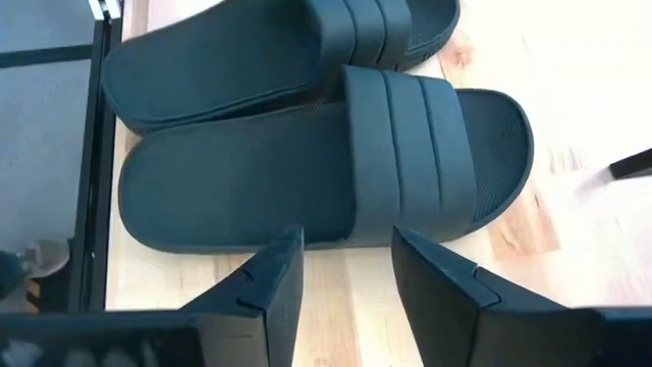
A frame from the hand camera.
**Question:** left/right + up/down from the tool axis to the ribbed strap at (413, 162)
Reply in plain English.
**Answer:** Shift 31 mm to the right and 11 mm up.

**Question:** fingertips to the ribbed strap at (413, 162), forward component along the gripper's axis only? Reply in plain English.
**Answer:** The ribbed strap at (413, 162) is 54 mm ahead.

